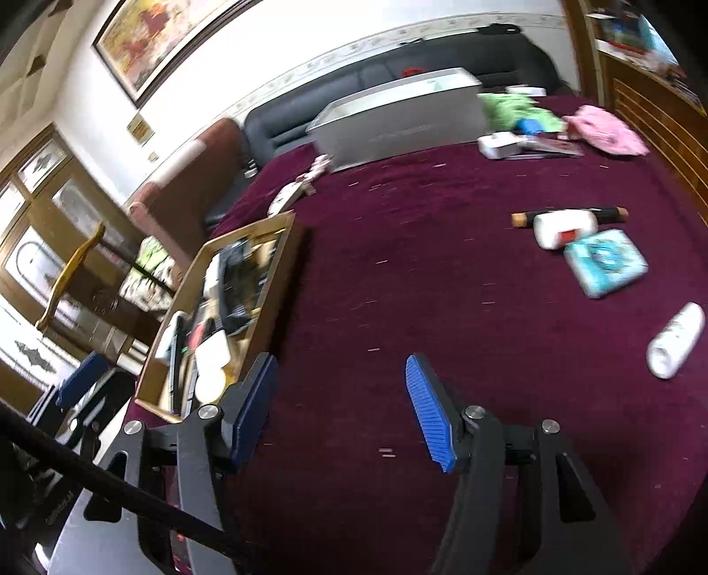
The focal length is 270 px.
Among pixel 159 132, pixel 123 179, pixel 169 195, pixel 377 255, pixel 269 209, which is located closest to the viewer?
pixel 377 255

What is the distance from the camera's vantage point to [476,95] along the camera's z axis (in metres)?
0.28

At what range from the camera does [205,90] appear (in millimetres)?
1329

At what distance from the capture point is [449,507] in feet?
0.42

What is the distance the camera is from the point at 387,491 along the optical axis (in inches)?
6.05

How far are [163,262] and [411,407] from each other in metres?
2.02

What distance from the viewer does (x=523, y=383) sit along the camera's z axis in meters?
0.16

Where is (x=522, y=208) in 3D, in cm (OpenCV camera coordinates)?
(19.9, -9.1, 24.0)

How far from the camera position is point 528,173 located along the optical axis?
0.865 feet

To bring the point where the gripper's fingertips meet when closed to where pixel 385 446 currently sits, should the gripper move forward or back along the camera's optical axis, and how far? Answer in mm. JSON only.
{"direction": "forward", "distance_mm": 47}

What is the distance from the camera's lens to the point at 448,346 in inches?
7.92

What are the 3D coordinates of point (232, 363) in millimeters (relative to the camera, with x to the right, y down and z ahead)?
(-112, 74, 262)

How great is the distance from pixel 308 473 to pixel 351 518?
0.05 m

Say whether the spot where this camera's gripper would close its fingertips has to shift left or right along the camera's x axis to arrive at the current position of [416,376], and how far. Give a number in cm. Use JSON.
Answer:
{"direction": "right", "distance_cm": 2.9}

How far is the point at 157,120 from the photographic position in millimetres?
1499

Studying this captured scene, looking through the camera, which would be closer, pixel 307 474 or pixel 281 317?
pixel 307 474

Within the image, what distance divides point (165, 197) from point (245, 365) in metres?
1.29

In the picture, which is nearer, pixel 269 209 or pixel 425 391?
pixel 425 391

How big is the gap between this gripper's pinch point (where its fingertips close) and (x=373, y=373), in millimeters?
97

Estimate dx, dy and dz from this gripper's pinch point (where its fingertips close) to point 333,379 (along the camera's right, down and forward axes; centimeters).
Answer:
(-0.7, 4.0, 10.0)

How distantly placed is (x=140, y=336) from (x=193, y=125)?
1682 mm

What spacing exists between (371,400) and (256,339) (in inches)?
5.14

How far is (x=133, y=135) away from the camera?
5.213ft

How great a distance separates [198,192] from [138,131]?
1308 millimetres

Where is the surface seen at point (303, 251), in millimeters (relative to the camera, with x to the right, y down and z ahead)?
(-49, -53, 357)

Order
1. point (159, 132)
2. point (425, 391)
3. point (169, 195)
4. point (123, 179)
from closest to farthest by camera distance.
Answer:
1. point (425, 391)
2. point (169, 195)
3. point (159, 132)
4. point (123, 179)

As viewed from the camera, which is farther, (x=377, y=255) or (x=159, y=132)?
(x=159, y=132)
